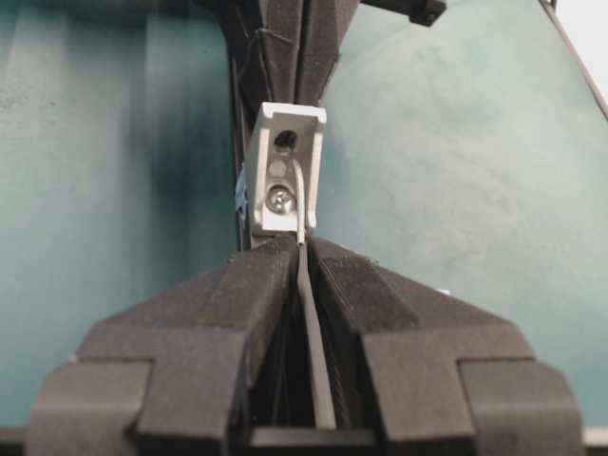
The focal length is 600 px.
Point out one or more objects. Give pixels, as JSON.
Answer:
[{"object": "wire", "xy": [302, 203]}]

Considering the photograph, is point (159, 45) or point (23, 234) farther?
point (159, 45)

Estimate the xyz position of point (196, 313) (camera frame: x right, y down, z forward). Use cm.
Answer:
(-1.7, 1.5, 10.3)

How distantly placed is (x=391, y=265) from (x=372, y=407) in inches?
6.17

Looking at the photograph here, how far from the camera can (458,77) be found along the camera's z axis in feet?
1.032

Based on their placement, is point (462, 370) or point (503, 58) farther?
point (503, 58)

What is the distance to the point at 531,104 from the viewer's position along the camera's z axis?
1.039ft

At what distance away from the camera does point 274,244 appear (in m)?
0.154

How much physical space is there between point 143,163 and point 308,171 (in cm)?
7.7

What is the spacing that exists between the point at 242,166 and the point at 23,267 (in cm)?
7.7

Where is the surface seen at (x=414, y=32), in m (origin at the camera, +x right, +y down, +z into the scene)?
(0.066, -0.104, 0.329)

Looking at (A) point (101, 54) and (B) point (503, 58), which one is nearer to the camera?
(A) point (101, 54)

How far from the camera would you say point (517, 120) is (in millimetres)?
306

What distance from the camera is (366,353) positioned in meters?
0.082

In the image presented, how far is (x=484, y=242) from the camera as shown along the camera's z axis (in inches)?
9.84

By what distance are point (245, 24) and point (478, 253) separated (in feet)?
0.426

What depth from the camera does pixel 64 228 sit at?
0.203m

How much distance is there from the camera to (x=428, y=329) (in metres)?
0.087
